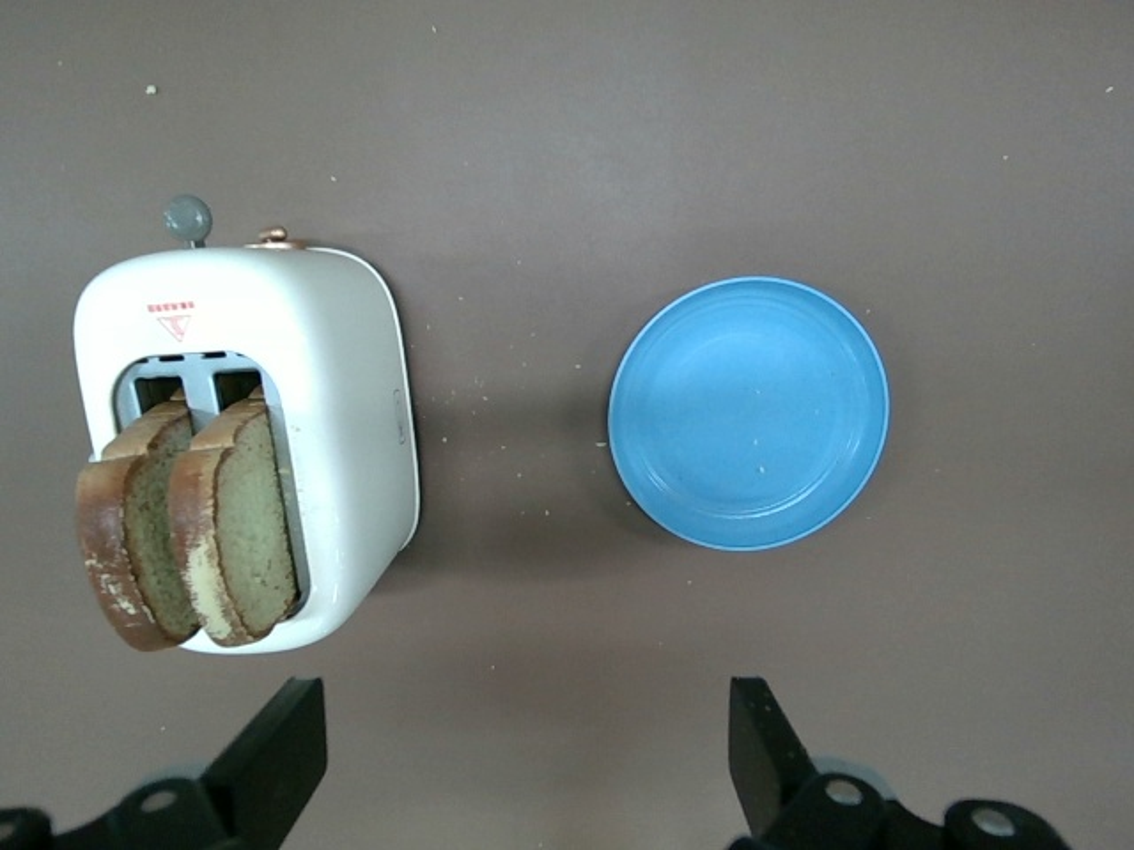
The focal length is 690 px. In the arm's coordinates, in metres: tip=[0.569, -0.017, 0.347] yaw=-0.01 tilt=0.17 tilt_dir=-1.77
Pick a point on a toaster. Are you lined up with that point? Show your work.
Toaster: at (277, 314)
Spot straight below the gripper: (572, 396)
Error right in the picture: about -0.139 m
Error up in the picture: about 0.076 m
Picture right, in the arm's axes = (cos(yaw), sin(yaw)) = (cos(-0.01), sin(-0.01)) = (1.000, -0.010)
Picture up, in the arm's axes = (-sin(yaw), cos(yaw)) = (0.010, 1.000)
Move = error right * picture right + error up * picture up = -0.139 * (1.000, -0.010) + 0.076 * (0.010, 1.000) = (-0.138, 0.077) m
Goal = tip + move = (0.569, -0.017) + (-0.138, 0.077) = (0.431, 0.060) m
Length of the move = sqrt((-0.138)^2 + 0.077^2) = 0.158 m
Lined up (within 0.02 m)? 0.158 >= 0.02, so no
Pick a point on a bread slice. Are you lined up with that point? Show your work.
Bread slice: at (119, 491)
Spot straight below the gripper: (572, 396)
Error right in the picture: about -0.187 m
Error up in the picture: about 0.007 m, ignoring height (the point only appears below the landing spot because of the viewpoint)
Picture right, in the arm's axes = (cos(yaw), sin(yaw)) = (cos(-0.01), sin(-0.01)) = (1.000, -0.010)
Picture up, in the arm's axes = (-sin(yaw), cos(yaw)) = (0.010, 1.000)
Move = error right * picture right + error up * picture up = -0.187 * (1.000, -0.010) + 0.007 * (0.010, 1.000) = (-0.187, 0.009) m
Goal = tip + move = (0.569, -0.017) + (-0.187, 0.009) = (0.382, -0.008) m
Length of the move = sqrt((-0.187)^2 + 0.009^2) = 0.187 m
Lined up (within 0.02 m)? 0.187 >= 0.02, so no
